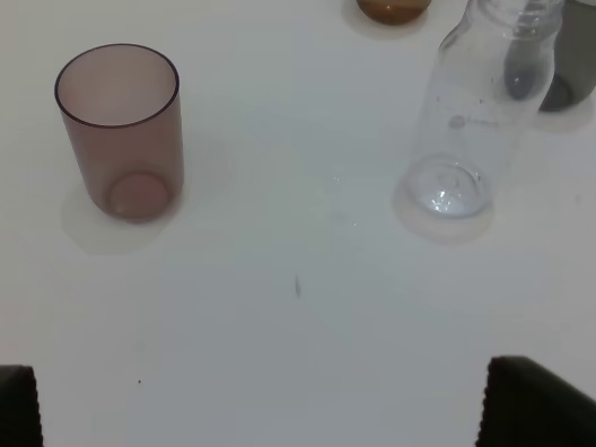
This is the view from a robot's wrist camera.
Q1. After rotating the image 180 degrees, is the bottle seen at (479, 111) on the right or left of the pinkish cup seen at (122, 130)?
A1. left

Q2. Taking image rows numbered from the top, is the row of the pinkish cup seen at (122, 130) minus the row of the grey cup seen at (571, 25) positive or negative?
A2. positive

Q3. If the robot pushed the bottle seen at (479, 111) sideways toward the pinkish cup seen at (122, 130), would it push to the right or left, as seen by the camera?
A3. left

